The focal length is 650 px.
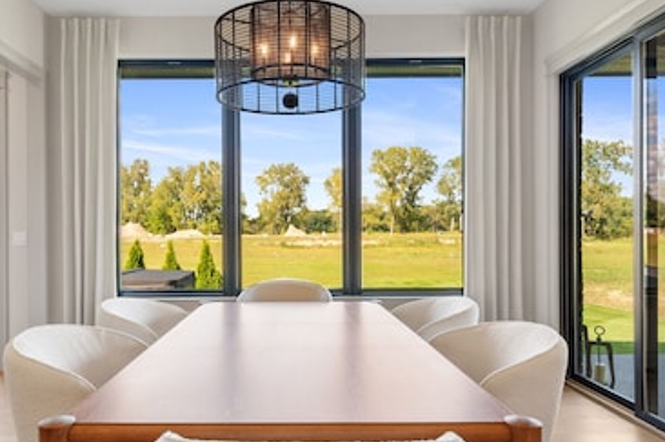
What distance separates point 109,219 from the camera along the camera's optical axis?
15.9 ft

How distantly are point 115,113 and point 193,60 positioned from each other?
0.74 m

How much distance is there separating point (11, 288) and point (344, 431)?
4.57m

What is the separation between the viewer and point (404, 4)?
4.90 m

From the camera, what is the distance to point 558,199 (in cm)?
473

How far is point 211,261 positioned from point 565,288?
2.69 m

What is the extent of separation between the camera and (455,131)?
17.5ft

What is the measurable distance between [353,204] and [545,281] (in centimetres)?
156

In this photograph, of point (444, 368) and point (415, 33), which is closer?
point (444, 368)

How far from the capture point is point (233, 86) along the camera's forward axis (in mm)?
2734

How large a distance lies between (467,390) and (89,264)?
13.0 ft

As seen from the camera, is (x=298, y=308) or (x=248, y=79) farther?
(x=298, y=308)

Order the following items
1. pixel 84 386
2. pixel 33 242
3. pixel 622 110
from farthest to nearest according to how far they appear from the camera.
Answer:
pixel 33 242, pixel 622 110, pixel 84 386

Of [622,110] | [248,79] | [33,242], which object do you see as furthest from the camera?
[33,242]

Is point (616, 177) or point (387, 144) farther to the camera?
point (387, 144)

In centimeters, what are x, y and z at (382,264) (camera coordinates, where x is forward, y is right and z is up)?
(528, 40, -36)

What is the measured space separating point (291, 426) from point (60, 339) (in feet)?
3.63

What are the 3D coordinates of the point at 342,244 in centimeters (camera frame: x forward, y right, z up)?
(528, 7, -20)

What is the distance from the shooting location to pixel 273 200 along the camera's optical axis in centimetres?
524

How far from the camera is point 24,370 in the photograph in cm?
152

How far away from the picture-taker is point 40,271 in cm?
484

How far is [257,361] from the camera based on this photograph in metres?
1.81

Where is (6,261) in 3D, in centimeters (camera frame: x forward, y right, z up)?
(509, -265, -32)
